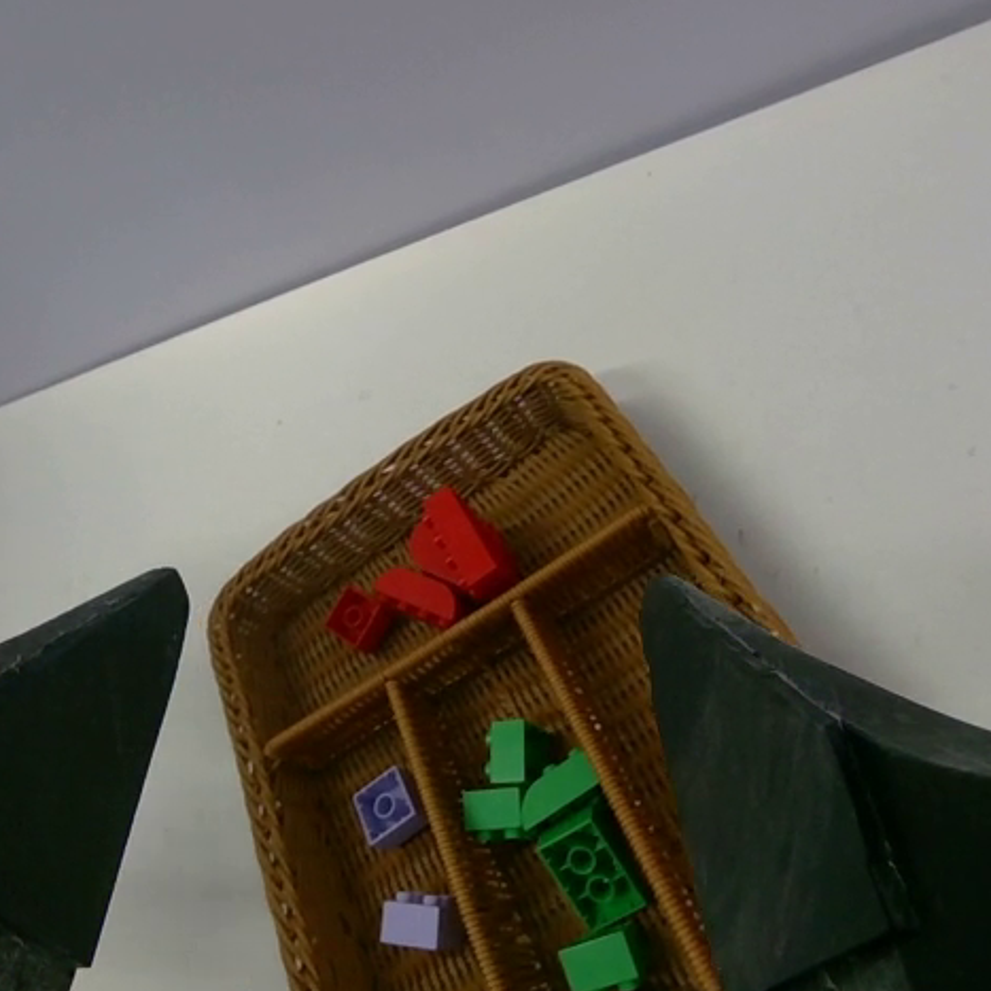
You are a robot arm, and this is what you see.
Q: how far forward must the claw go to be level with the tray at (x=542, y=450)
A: 27.9 centimetres
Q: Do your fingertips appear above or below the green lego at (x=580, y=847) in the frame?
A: above
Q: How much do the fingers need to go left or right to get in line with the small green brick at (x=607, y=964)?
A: right: 8.0 centimetres
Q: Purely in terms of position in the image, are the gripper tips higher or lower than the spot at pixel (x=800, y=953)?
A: higher
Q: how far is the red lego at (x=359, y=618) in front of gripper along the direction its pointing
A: 18.9 centimetres
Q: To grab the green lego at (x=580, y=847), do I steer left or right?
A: right
